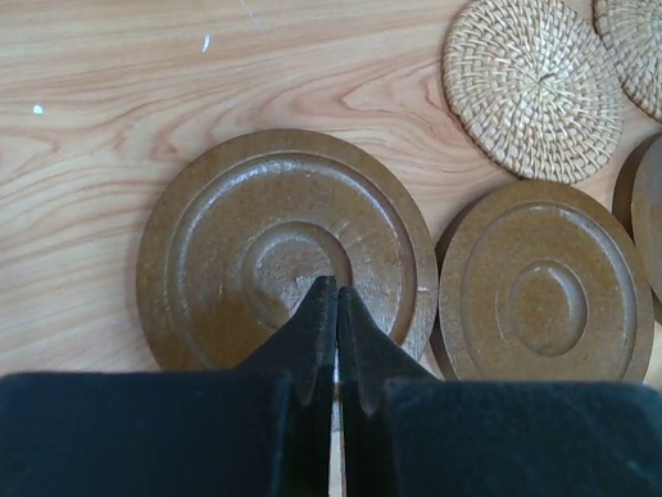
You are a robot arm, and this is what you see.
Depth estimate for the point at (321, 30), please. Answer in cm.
Around 20.5 centimetres
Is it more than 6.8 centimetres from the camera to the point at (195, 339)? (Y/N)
Y
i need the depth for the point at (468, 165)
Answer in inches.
Around 8.6 inches
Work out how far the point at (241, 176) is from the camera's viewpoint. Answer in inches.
Around 7.0 inches
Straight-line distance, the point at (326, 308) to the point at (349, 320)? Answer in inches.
Around 0.4 inches
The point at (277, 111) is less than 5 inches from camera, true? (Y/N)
N
